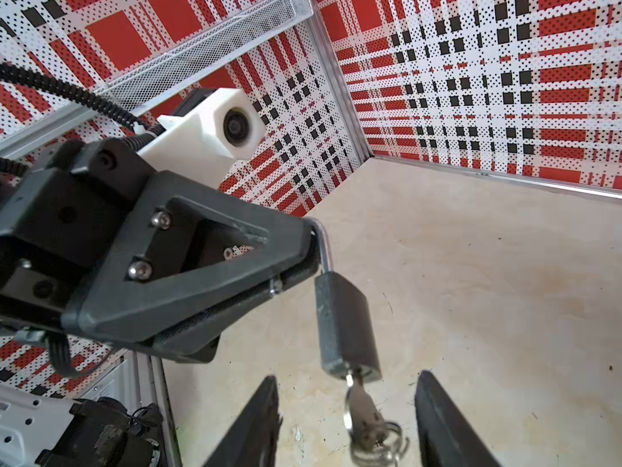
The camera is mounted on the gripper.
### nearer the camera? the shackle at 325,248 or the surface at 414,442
Looks like the surface at 414,442.

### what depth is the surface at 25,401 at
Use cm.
I'd estimate 37.1 cm.

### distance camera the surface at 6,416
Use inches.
14.1 in or so.

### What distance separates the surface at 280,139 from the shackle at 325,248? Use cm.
Just about 71.5 cm.

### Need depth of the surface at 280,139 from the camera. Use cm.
It's about 77.7 cm away.

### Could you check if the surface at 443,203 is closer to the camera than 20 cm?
nope

